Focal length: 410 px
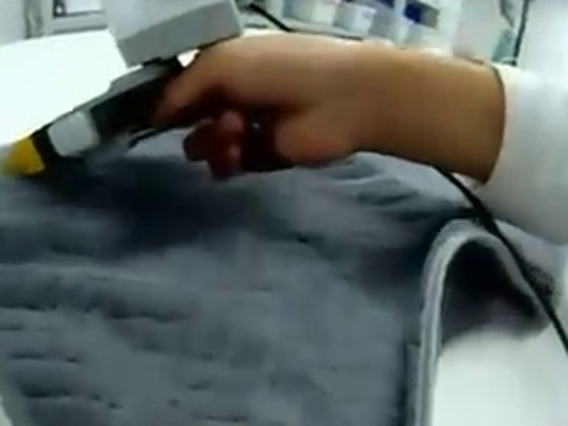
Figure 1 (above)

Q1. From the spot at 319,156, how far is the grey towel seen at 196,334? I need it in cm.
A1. 10.9 centimetres.

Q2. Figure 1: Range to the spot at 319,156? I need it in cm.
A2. 21.0 centimetres.

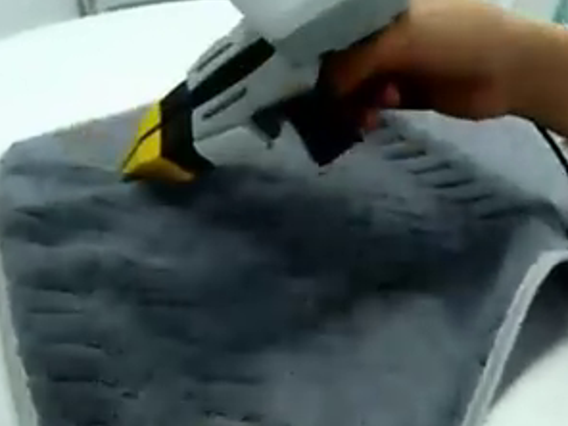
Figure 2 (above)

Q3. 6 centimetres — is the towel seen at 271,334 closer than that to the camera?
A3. No.

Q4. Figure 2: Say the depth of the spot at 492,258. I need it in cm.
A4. 19.7 centimetres.

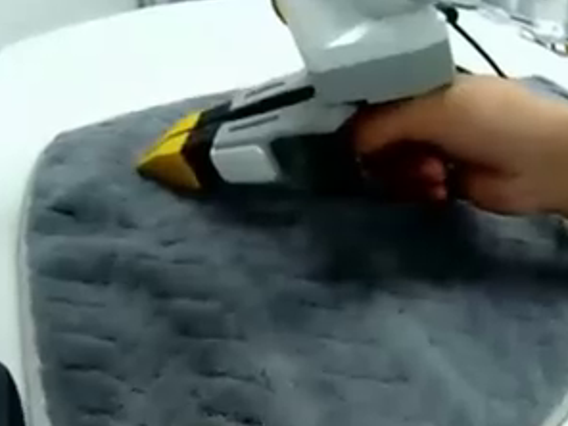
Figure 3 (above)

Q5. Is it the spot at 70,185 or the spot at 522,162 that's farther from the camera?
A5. The spot at 70,185.

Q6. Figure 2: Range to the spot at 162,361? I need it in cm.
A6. 13.7 centimetres.

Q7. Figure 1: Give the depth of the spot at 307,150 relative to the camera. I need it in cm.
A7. 20.9 centimetres.

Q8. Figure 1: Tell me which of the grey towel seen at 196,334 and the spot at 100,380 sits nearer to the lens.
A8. The spot at 100,380.

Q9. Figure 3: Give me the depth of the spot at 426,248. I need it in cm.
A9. 20.0 centimetres.

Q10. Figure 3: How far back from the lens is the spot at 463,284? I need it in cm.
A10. 18.2 centimetres.

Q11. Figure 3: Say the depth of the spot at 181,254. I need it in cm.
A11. 18.5 centimetres.

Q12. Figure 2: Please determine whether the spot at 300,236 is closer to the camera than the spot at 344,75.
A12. No.

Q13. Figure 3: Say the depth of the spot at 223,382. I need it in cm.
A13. 13.4 centimetres.

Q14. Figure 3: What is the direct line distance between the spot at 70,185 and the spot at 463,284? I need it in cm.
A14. 23.1 centimetres.

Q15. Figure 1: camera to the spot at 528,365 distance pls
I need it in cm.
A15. 19.0 centimetres.

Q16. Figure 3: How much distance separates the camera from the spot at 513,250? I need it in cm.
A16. 20.6 centimetres.

